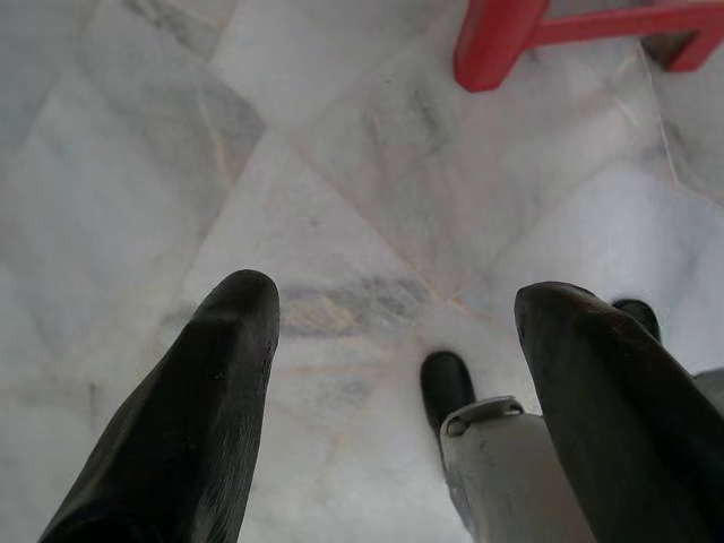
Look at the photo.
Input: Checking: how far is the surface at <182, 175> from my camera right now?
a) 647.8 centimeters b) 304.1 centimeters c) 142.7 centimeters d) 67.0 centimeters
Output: d
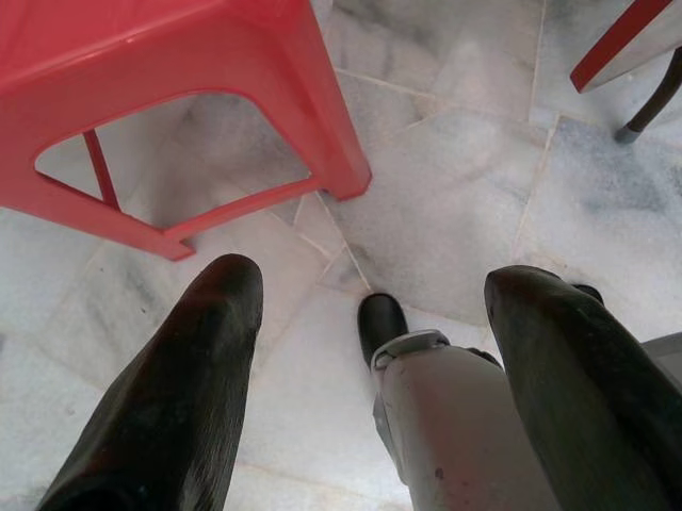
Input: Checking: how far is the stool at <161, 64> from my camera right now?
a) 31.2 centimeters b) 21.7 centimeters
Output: b
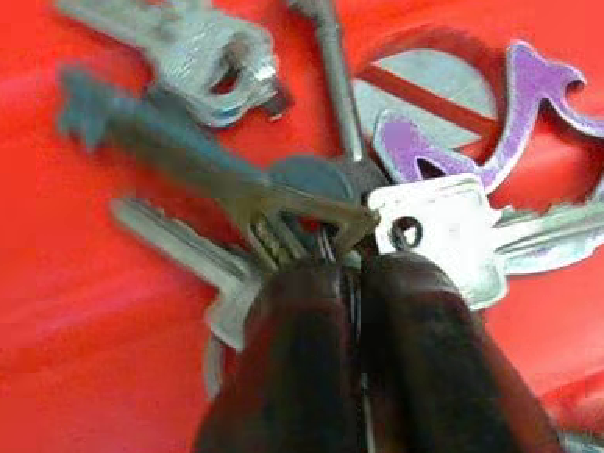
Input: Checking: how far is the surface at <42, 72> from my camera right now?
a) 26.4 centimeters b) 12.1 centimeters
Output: b
